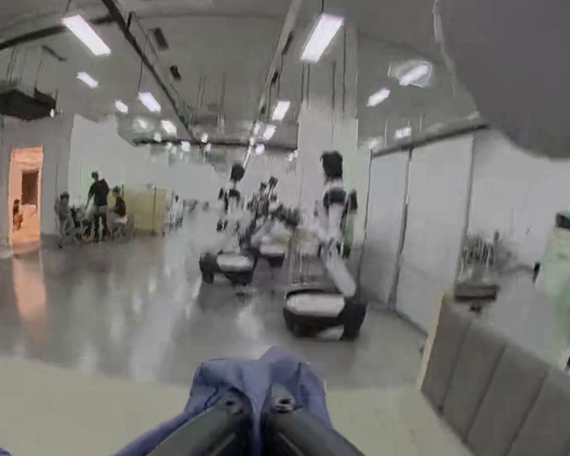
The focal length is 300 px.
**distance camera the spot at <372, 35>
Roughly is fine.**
approx. 5.5 meters

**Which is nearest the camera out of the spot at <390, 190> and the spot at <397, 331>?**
the spot at <397, 331>

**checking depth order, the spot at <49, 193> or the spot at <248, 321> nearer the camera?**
the spot at <248, 321>

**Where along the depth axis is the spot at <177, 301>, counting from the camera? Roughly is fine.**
approx. 3.1 meters

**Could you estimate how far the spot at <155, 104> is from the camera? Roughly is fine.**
approx. 6.7 meters

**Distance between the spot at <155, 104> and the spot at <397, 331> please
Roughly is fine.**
approx. 7.3 meters

